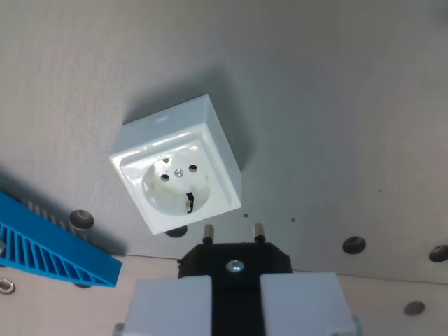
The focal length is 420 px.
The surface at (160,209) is 50 mm above the table.
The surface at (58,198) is 0 mm above the table.
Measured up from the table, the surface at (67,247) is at 24 mm.
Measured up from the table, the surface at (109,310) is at 0 mm.
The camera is 263 mm above the table.
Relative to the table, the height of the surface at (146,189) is 48 mm.
